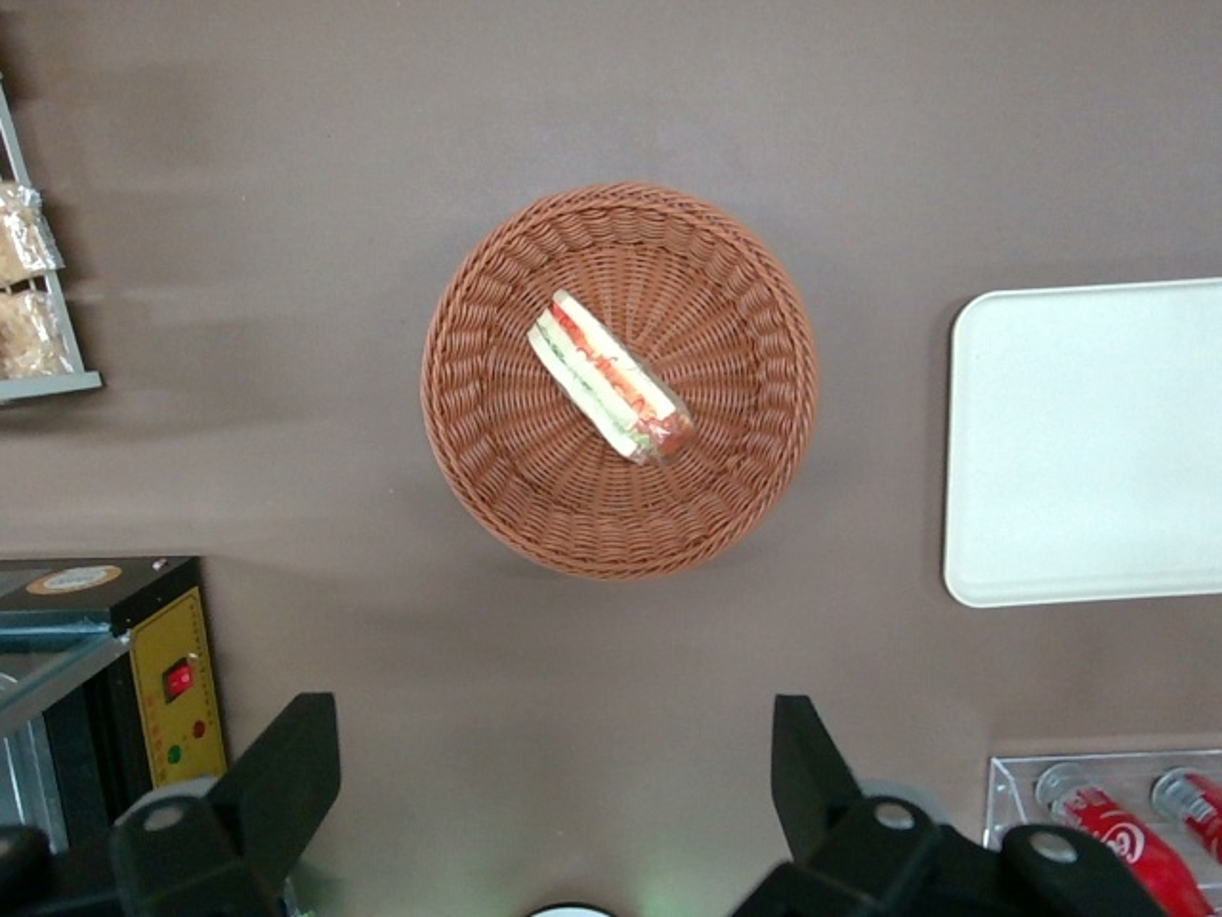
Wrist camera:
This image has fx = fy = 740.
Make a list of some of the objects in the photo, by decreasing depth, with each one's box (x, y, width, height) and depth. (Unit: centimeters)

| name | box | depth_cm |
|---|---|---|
| clear plastic tray | [983, 751, 239, 158] | 67.6 |
| red soda bottle | [1035, 762, 177, 155] | 65.8 |
| white tray | [943, 279, 279, 329] | 61.7 |
| gray metal rack | [0, 86, 101, 319] | 58.4 |
| brown wicker basket | [422, 183, 395, 396] | 57.4 |
| plastic wrapped bread | [0, 290, 73, 88] | 55.8 |
| black and yellow machine | [0, 556, 227, 294] | 51.2 |
| plastic wrapped bread | [527, 290, 168, 174] | 48.5 |

